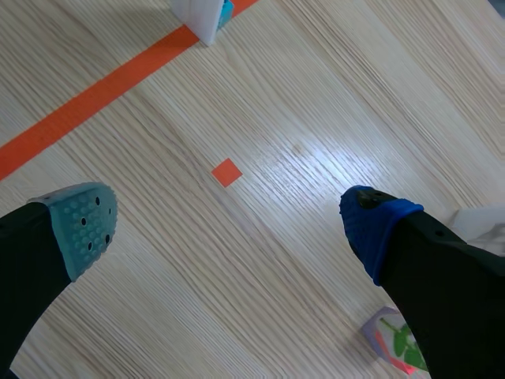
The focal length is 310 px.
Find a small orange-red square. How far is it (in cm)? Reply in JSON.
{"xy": [226, 173], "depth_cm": 26.8}
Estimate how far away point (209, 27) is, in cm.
25.8
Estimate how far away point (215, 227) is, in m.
0.260
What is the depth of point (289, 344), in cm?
26.2
